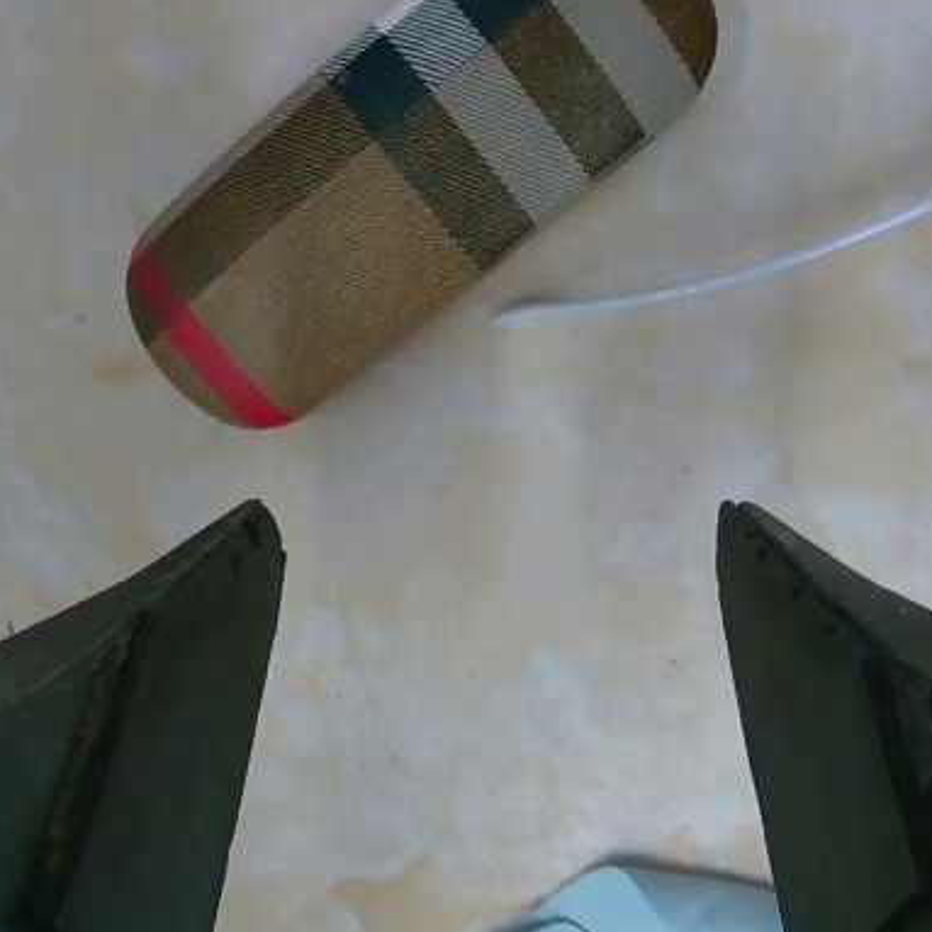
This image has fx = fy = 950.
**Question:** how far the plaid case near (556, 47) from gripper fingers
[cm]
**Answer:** 11.6

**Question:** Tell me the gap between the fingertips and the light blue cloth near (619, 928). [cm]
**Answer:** 16.2

